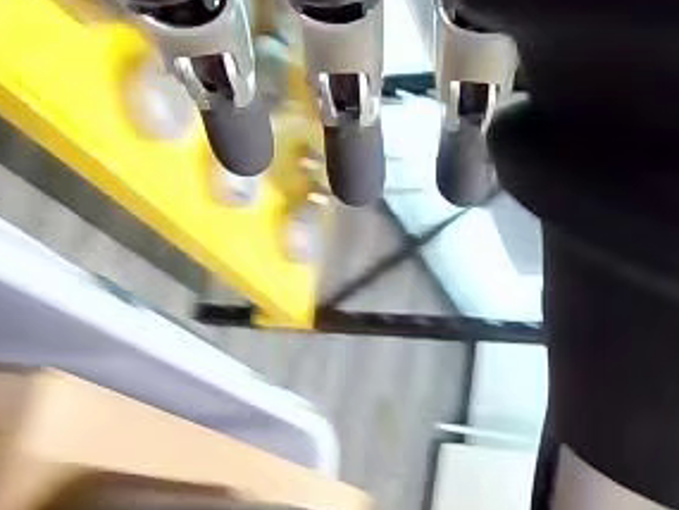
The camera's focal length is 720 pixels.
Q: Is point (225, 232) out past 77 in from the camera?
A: Nope
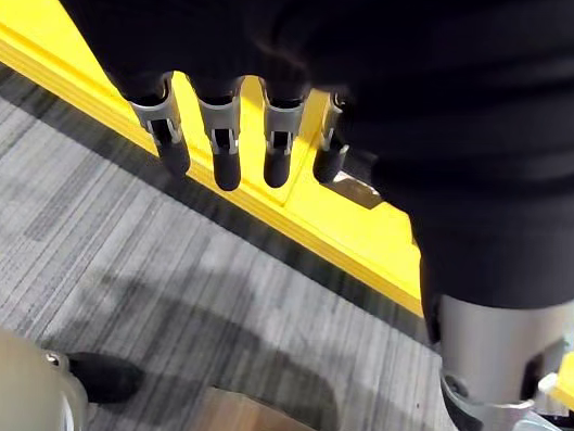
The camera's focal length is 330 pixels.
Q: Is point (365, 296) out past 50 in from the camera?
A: Nope
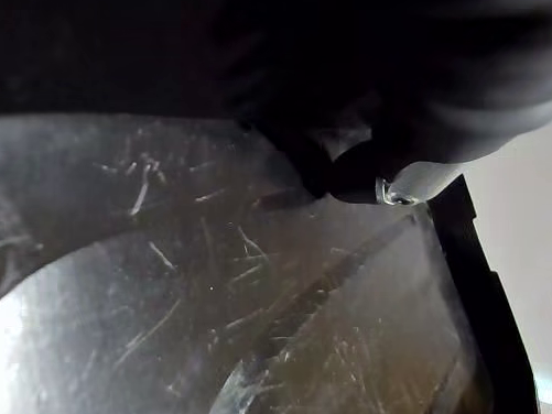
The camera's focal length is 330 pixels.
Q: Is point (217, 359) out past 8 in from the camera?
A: Nope
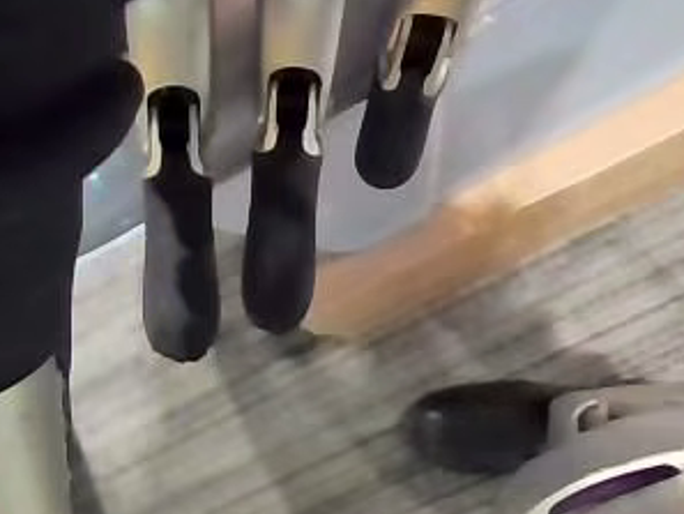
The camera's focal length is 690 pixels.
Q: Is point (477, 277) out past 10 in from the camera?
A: Yep
